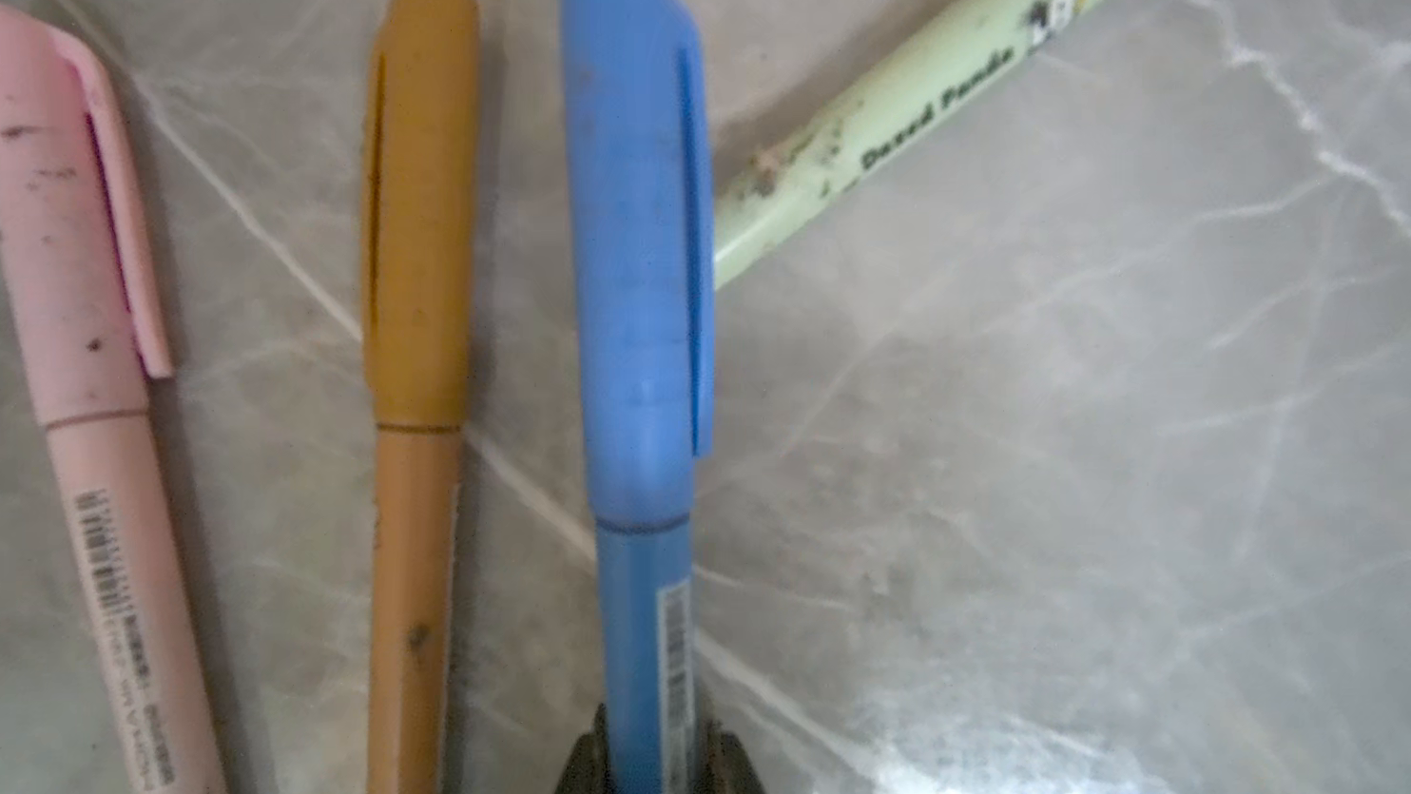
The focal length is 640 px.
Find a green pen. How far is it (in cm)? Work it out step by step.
Pixel: (927, 77)
Edges: (942, 11), (996, 80)
Span in pixels = √((996 - 942)² + (80 - 11)²) = 88 px
True span ≈ 1.1 cm
Depth = focal length · true span / span in pixels = 640 · 1.1 / 88 = 8.0 cm
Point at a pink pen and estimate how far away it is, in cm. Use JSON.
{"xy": [97, 462], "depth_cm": 9.4}
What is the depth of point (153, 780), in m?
0.10
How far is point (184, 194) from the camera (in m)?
0.10
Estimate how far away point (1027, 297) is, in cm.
9.4
